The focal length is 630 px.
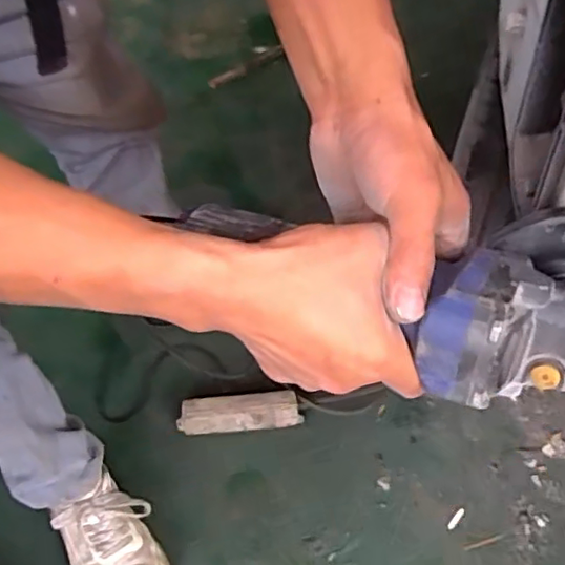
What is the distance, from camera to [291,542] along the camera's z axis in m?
0.850

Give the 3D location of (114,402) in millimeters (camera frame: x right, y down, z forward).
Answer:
(-279, 200, 1037)

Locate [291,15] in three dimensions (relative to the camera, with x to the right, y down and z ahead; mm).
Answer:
(5, -144, 350)

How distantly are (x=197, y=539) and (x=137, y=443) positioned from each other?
182 mm

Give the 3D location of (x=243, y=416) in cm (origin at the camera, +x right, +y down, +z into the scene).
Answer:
(-5.9, 20.0, 93.9)

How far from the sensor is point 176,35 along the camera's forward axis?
199.5 cm

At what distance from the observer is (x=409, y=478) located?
0.913 meters

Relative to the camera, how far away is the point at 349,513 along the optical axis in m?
0.878

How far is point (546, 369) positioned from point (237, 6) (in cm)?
204.4

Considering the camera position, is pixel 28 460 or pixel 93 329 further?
pixel 93 329

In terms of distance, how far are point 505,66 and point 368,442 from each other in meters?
0.589

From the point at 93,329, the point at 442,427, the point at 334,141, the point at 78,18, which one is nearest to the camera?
the point at 334,141

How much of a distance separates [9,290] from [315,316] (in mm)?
148

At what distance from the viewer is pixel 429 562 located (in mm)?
824

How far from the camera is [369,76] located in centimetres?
33.4

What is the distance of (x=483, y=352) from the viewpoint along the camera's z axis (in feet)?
1.019

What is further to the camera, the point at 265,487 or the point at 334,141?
the point at 265,487

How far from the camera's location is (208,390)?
39.21 inches

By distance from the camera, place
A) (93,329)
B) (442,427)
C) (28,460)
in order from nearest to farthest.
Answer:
(28,460) < (442,427) < (93,329)

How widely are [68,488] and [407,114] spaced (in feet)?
2.088

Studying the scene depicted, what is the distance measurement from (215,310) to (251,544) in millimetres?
634

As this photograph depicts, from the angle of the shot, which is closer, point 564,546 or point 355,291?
point 355,291

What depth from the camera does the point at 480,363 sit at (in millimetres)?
312
